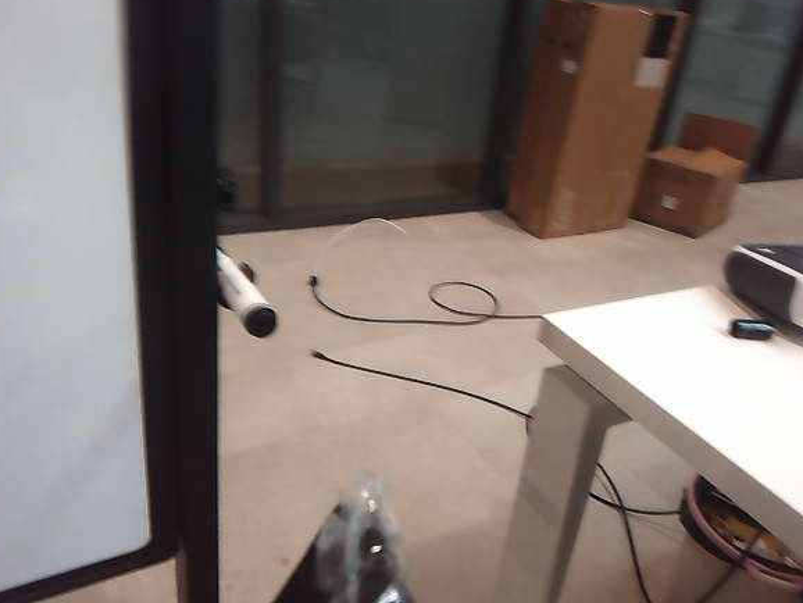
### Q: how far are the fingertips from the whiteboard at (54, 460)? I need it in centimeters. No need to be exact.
Distance is 29 centimeters.

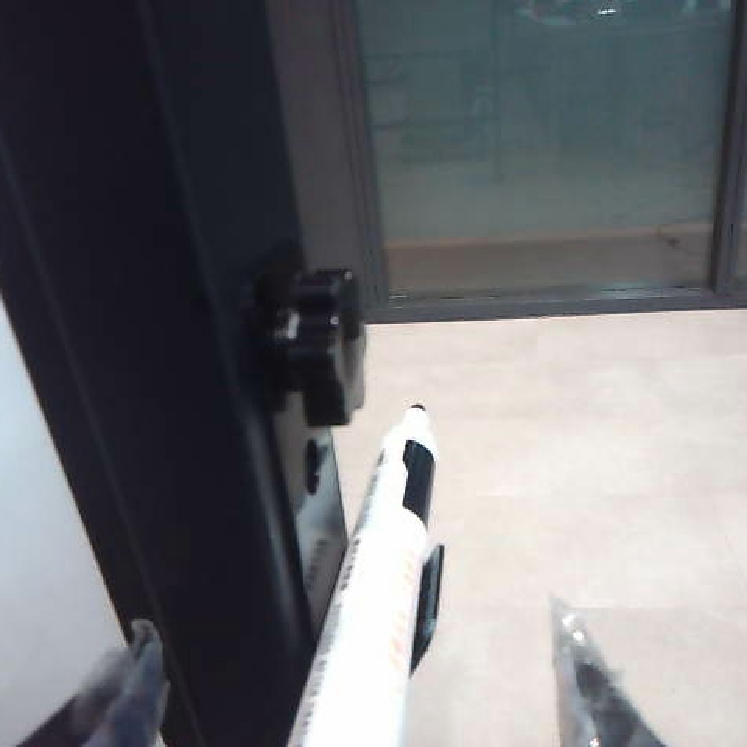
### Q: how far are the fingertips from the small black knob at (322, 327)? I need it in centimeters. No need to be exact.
Distance is 4 centimeters.

